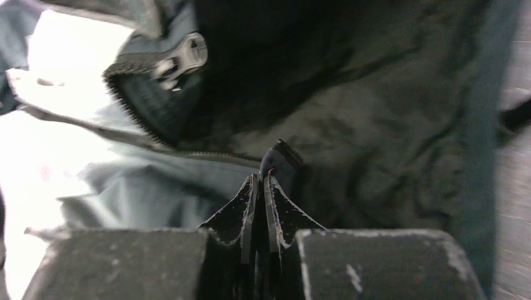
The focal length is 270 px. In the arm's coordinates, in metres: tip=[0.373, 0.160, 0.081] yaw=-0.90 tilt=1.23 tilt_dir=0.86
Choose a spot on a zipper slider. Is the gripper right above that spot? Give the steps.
Zipper slider: at (182, 59)
Where the gripper would land: (303, 195)
Gap right in the picture ~ 0.008 m (as if seen from straight overhead; perspective puts the point's pixel left of the landing spot)
Gap up in the picture ~ 0.031 m
Picture right, in the arm's axes = (cos(yaw), sin(yaw)) = (cos(-0.90), sin(-0.90)) = (0.622, -0.783)
Picture up, in the arm's axes = (-sin(yaw), cos(yaw)) = (0.783, 0.622)
Move = gap right * picture right + gap up * picture up = 0.008 * (0.622, -0.783) + 0.031 * (0.783, 0.622) = (0.029, 0.013) m
New position = tip + move = (0.373, 0.160) + (0.029, 0.013) = (0.402, 0.173) m
Distance to move = sqrt(0.029**2 + 0.013**2) = 0.032 m
Lined up (within 0.02 m)? 0.032 >= 0.02, so no
